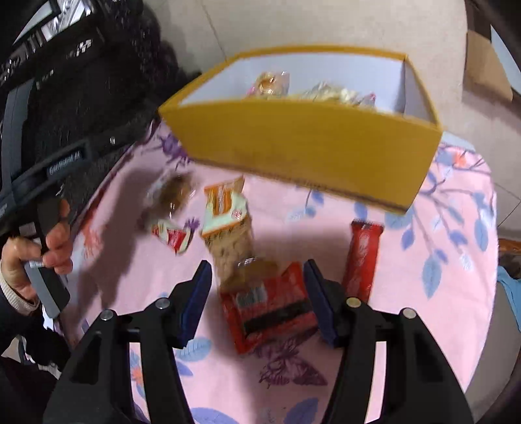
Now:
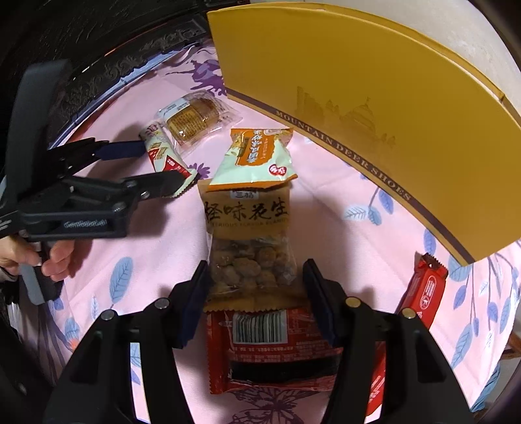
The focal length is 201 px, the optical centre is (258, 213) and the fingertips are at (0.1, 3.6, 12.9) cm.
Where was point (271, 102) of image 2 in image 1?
[222, 160]
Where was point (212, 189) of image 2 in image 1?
[204, 235]
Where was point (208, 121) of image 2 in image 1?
[184, 192]
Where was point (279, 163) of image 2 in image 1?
[237, 208]
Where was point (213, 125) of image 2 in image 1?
[189, 193]
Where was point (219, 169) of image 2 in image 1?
[205, 221]
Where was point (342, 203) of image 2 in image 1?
[285, 212]
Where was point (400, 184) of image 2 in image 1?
[320, 184]
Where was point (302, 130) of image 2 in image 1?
[249, 174]
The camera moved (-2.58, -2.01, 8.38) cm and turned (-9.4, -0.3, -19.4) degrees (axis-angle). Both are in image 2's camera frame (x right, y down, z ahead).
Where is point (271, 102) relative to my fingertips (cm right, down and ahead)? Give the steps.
Match in image 1: (222, 160)
Lens distortion: too large to triangulate
Depth ≈ 17.3 cm
Right of the camera ≈ 1.2 cm
Down from the camera ≈ -10.8 cm
Offset = (right, down, depth) − fingertips = (1.2, -10.8, 17.3) − (0.1, 3.6, 12.9) = (1.1, -14.4, 4.4) cm
Between the fingers? no
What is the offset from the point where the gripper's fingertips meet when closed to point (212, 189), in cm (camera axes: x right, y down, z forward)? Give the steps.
Match in image 1: (204, 235)
Lens distortion: small
With the camera's turn undone = (204, 235) rotated by (9.4, 0.3, 19.4) degrees = (206, 184)
Disparity in x = 206 − 212 = -6 px, too small to triangulate
Depth ≈ 12.8 cm
Right of the camera = (x − centre x) × depth ÷ focal length = (212 − 258) × 12.8 ÷ 201 = -2.9 cm
Down from the camera = (y − centre y) × depth ÷ focal length = (189 − 213) × 12.8 ÷ 201 = -1.5 cm
Offset = (right, down, depth) − fingertips = (-2.9, -1.5, 12.8) − (0.1, 3.6, 12.9) = (-3.0, -5.1, -0.1) cm
Between the fingers? no
